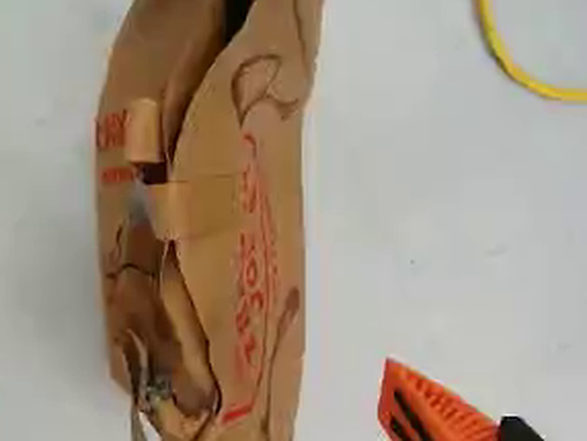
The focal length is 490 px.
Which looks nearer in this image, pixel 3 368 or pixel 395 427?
pixel 395 427

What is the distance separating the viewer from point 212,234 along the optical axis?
0.601ft

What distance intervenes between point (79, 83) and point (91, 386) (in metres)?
0.295

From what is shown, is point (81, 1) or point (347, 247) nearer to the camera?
point (81, 1)

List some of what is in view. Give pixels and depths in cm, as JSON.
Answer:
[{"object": "crumpled bag", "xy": [204, 288], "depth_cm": 17.7}]

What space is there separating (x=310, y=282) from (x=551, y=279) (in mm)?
259

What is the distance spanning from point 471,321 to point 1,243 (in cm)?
48.6

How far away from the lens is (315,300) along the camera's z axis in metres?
0.512

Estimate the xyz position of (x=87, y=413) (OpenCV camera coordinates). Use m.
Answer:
(-0.206, 0.196, 0.451)

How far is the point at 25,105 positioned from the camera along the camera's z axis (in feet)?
1.378

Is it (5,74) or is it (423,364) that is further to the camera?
(423,364)

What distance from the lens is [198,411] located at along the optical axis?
17.4cm

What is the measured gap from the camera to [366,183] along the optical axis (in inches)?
20.42

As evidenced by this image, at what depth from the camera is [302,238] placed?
493 mm

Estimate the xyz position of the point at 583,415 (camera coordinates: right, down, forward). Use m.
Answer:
(0.318, 0.221, 0.608)

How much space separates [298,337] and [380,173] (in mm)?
182

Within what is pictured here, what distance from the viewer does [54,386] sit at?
44.0cm

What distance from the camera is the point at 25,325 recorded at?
16.87 inches
